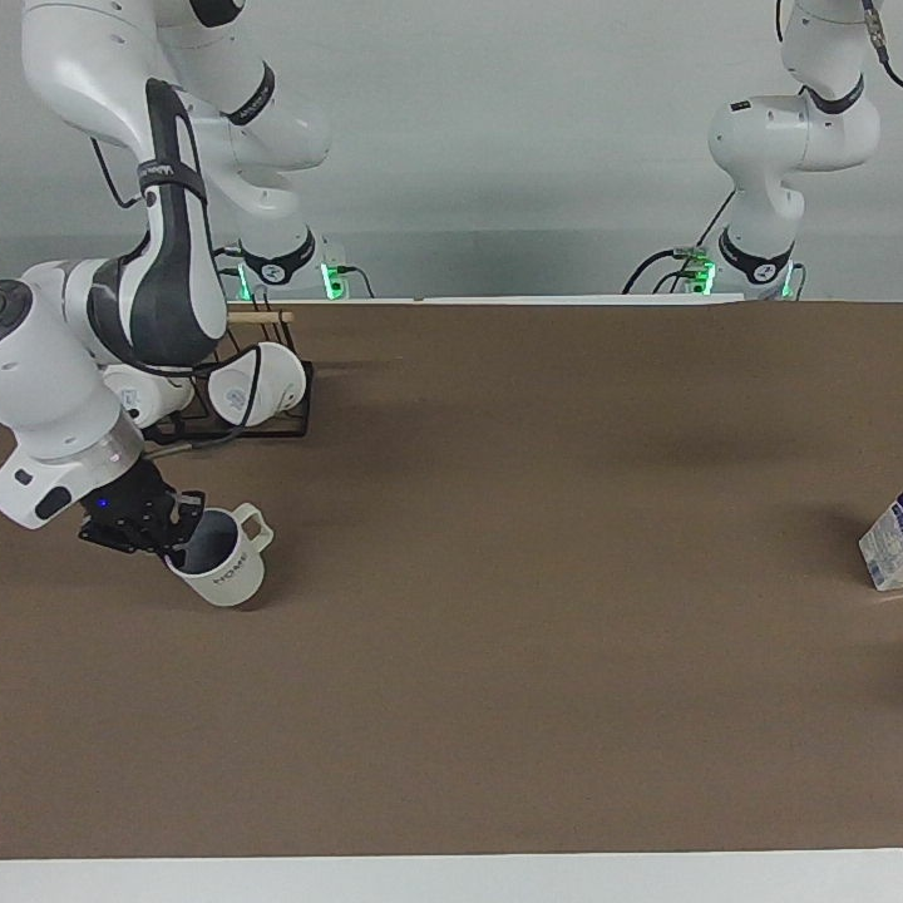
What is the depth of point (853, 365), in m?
1.172
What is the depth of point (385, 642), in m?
0.908
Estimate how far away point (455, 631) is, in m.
0.919
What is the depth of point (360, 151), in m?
1.698
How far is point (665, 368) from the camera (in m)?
1.173
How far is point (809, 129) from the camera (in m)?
1.110
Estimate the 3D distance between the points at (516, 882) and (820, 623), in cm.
45.8
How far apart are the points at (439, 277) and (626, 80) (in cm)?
67.5
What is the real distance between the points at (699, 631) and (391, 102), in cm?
127.0
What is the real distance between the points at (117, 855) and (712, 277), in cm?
119.7
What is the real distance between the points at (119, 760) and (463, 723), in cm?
36.8
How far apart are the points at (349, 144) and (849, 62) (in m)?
1.066
